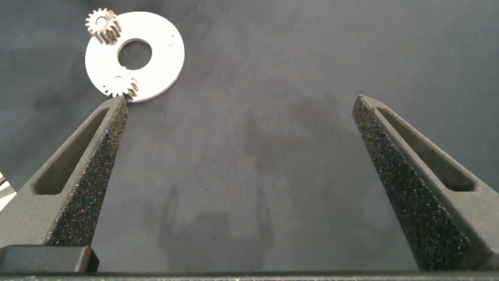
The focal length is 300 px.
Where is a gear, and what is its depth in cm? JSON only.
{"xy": [103, 25], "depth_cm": 39.4}
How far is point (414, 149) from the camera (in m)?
0.10
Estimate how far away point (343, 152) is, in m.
0.37
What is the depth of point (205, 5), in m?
0.44
